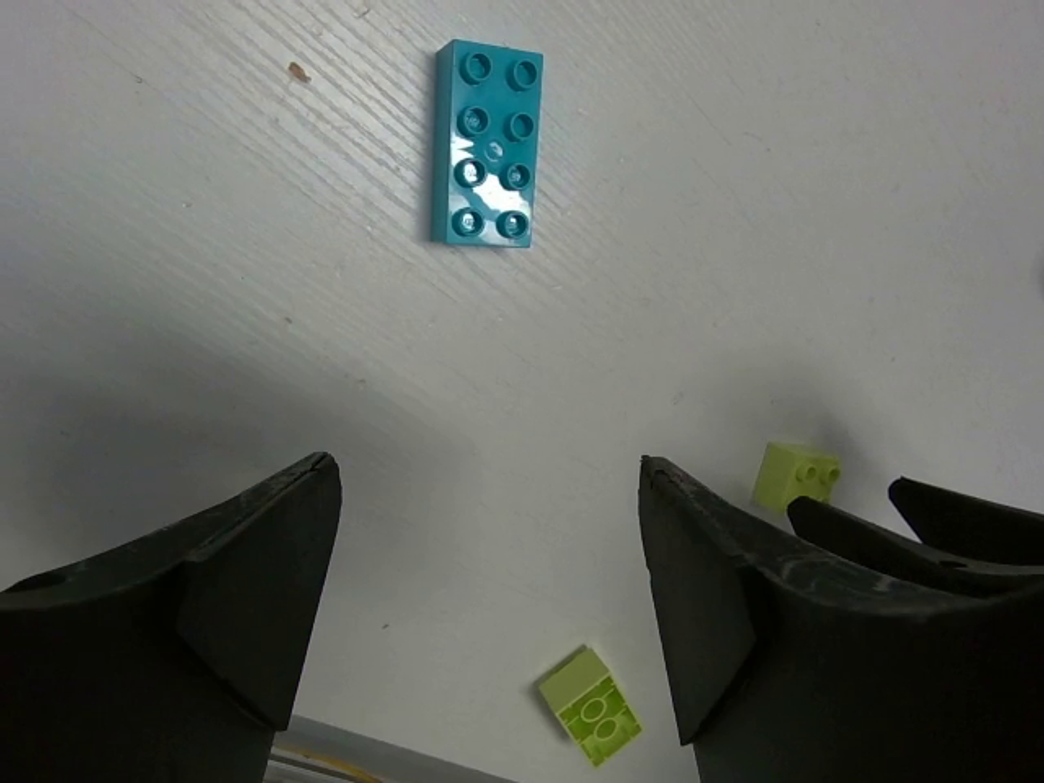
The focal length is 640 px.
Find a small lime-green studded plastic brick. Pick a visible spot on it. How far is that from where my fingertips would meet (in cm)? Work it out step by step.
Where the fingertips would meet: pixel (486, 469), depth ≈ 14.9 cm
Small lime-green studded plastic brick: pixel (581, 694), depth ≈ 29.3 cm
Forward = object depth − fingertip depth = 29.3 − 14.9 = 14.4 cm
Right of the fingertips ≈ 3.8 cm
Down from the fingertips ≈ 11.9 cm
Straight-line distance = √(forward² + right² + down²) = √(14.4² + 3.8² + 11.9²) = 19.1 cm
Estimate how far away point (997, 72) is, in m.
0.313
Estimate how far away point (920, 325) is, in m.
0.342
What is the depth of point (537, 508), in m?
0.281
